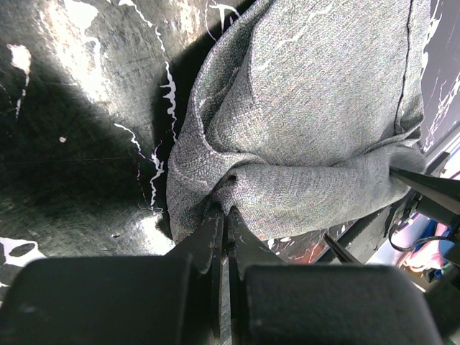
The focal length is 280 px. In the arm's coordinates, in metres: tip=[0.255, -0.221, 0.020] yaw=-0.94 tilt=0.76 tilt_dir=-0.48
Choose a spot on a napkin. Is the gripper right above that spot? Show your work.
Napkin: at (316, 122)
Going straight down, the gripper lands at: (215, 202)
Error right in the image ≈ 0.082 m
Error up in the image ≈ 0.028 m
Image right, in the arm's axes = (cos(yaw), sin(yaw)) = (cos(-0.94), sin(-0.94)) = (0.590, -0.808)
Image up, in the arm's axes = (-sin(yaw), cos(yaw)) = (0.808, 0.590)
Move = error right × image right + error up × image up = 0.082 × (0.590, -0.808) + 0.028 × (0.808, 0.590) = (0.071, -0.050) m
Target = tip + move = (0.255, -0.221) + (0.071, -0.050) = (0.326, -0.271) m
Length of the move = √(0.071² + (-0.050)²) = 0.087 m
Lined up (within 0.02 m)? 0.087 ≥ 0.02, so no
